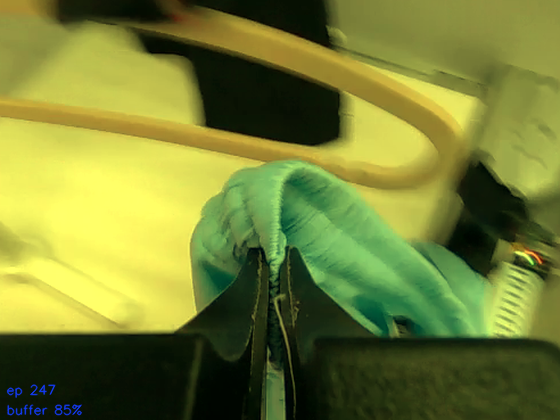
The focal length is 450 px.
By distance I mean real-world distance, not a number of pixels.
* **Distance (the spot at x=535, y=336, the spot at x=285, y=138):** 41.6 centimeters
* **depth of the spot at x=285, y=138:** 66.5 centimeters
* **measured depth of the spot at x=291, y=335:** 7.8 centimeters
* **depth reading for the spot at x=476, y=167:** 47.5 centimeters
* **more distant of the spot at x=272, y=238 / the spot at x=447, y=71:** the spot at x=447, y=71
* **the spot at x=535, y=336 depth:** 51.2 centimeters
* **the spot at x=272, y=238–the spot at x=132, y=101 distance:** 67.6 centimeters
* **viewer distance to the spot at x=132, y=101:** 73.4 centimeters
